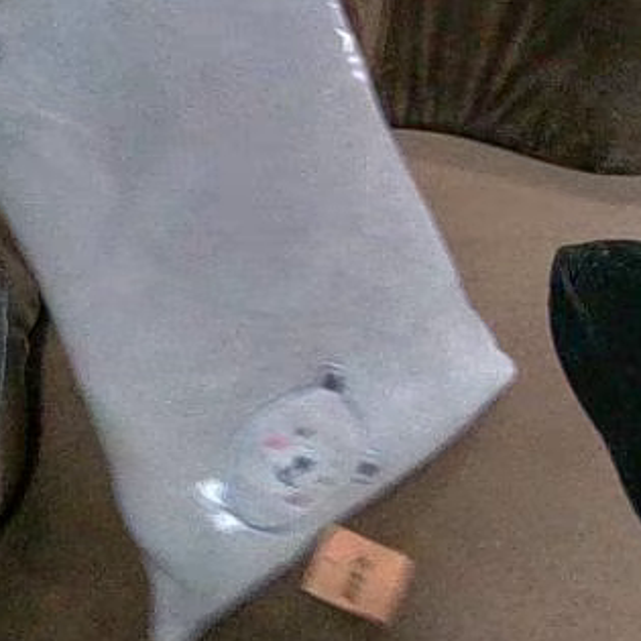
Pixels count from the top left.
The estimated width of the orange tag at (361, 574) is 0.054 m.
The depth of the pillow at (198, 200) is 0.449 m.
